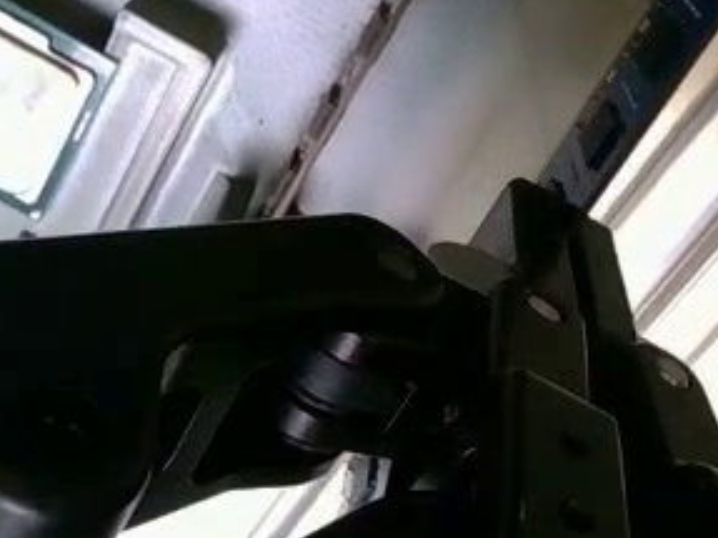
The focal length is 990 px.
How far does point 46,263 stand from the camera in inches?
3.55

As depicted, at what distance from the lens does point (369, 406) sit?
11.1 centimetres

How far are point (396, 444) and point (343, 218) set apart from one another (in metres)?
0.027

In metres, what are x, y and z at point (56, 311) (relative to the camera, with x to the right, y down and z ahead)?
(-0.025, 0.004, 0.085)

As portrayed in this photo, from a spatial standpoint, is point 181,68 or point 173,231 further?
point 181,68

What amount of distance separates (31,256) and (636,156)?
0.140 m

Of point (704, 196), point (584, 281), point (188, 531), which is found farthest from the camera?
point (188, 531)

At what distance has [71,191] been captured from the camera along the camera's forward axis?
0.194m

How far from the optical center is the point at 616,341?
0.120 m

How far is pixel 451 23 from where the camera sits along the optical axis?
182 millimetres

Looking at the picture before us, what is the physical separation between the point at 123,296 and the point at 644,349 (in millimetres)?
64

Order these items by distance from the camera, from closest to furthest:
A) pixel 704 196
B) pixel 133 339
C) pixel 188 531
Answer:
pixel 133 339 → pixel 704 196 → pixel 188 531

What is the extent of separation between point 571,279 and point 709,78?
83 mm

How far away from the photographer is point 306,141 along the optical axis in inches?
7.67

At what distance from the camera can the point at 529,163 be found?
0.195 metres

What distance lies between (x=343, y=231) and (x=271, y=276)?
0.57 inches

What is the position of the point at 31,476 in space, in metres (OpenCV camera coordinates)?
(-0.022, 0.014, 0.071)

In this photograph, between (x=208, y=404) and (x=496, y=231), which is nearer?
(x=208, y=404)

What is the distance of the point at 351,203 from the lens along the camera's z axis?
0.660 ft

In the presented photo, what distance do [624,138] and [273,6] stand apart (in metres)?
0.072

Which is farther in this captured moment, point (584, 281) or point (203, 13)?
point (203, 13)

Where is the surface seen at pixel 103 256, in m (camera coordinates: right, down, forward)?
(-0.023, -0.001, 0.094)

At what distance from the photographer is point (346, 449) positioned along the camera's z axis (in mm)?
114
